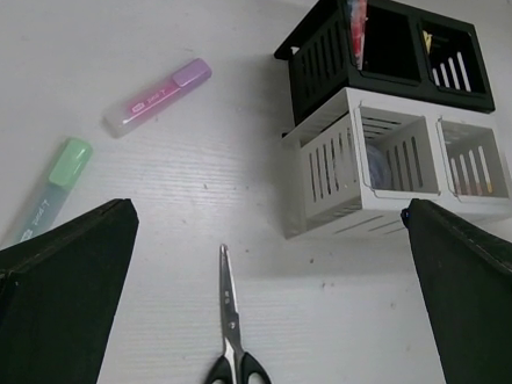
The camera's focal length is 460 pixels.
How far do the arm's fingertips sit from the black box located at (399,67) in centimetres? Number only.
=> 35
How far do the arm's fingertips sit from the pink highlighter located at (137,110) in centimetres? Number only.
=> 30
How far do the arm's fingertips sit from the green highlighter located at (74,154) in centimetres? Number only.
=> 28
